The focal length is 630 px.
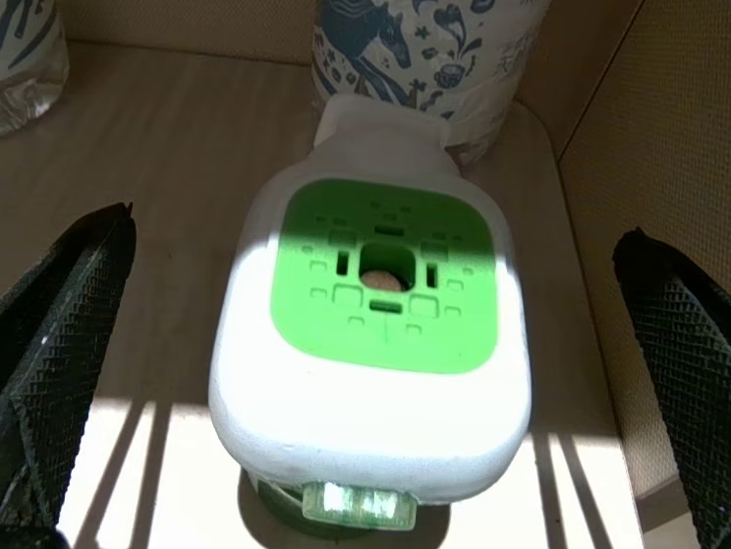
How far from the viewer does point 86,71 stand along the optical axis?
0.233 meters

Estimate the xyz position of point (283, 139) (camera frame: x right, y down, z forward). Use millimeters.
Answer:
(-30, -49, 226)

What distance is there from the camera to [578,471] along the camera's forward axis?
172mm

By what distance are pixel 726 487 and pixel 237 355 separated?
0.067 metres

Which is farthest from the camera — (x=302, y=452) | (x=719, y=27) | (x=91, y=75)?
(x=91, y=75)

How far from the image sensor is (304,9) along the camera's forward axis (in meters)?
0.232

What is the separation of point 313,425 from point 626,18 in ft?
0.558

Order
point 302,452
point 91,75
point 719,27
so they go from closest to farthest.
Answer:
1. point 302,452
2. point 719,27
3. point 91,75

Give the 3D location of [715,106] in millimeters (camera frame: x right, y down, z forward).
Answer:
(84, -40, 156)

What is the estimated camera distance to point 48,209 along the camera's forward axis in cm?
19.5

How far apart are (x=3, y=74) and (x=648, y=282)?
0.192m

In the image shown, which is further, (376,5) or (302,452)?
(376,5)

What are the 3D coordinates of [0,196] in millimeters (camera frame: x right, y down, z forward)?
(-117, -25, 196)

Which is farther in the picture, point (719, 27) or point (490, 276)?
point (719, 27)

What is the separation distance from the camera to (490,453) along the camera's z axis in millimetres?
92

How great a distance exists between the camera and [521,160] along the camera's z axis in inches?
9.27

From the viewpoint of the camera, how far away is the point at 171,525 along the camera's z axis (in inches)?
5.89

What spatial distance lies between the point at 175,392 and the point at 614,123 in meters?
0.154

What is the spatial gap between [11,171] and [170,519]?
0.417ft

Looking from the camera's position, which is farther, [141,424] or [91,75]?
[91,75]

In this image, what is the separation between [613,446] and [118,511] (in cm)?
13.0

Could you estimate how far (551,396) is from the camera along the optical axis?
0.602 ft

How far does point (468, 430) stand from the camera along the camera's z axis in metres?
0.090
